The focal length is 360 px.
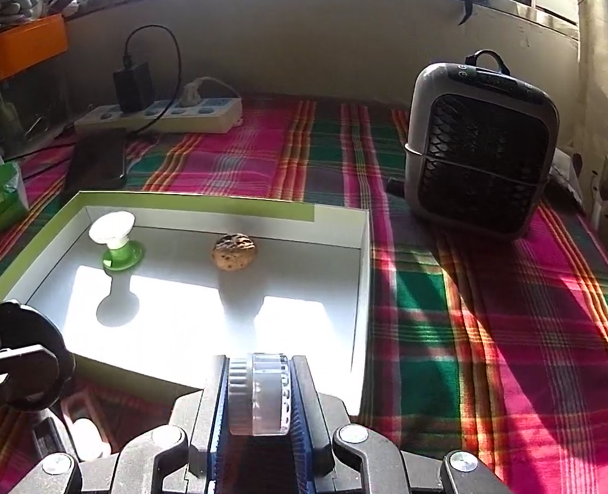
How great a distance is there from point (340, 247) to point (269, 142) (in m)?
0.204

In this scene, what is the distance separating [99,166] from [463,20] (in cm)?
54.0

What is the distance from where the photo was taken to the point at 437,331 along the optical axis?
215 mm

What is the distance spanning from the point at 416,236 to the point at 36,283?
0.306 meters

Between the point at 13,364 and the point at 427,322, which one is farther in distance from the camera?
the point at 427,322

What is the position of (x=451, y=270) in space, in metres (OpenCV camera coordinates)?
(0.111, 0.016, 0.257)

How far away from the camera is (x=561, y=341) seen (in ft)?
0.679

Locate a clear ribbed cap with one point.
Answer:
(260, 395)

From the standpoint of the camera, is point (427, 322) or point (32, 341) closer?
point (32, 341)

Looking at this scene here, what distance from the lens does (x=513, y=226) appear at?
260mm

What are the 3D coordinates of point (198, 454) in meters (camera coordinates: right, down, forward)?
(-0.023, 0.047, 0.070)

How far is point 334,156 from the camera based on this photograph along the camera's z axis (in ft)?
1.291

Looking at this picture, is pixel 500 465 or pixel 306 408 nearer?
pixel 306 408

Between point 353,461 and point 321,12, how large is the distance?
563 mm

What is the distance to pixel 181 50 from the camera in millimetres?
516

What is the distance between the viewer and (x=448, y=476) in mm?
63

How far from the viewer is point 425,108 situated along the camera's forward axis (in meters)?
0.243

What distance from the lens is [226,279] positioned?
24.1cm
